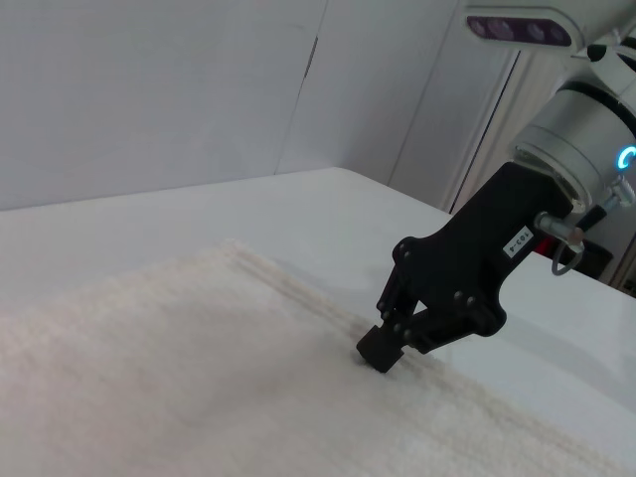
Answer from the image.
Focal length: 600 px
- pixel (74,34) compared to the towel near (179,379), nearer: the towel near (179,379)
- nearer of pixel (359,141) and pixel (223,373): pixel (223,373)
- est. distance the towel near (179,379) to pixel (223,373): 0.025 m
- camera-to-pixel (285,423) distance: 0.303 m
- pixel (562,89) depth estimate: 0.346 m
